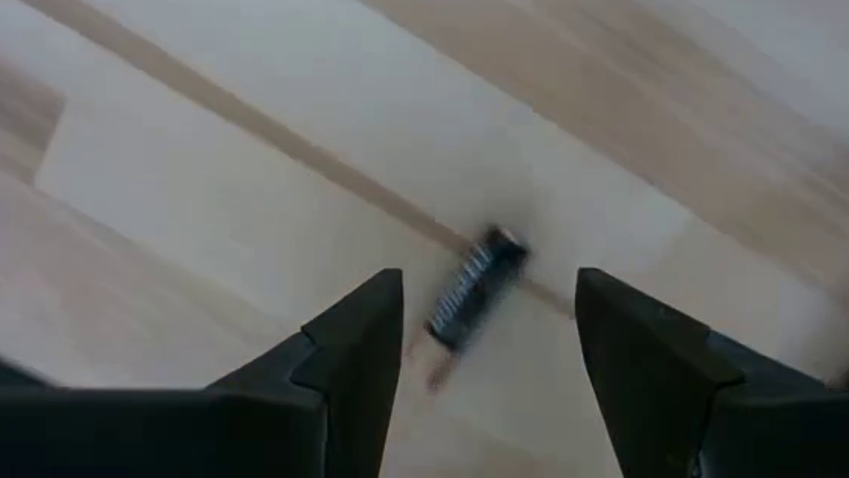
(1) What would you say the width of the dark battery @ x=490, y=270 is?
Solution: 1.4 centimetres
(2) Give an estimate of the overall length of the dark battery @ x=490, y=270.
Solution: 3.4 centimetres
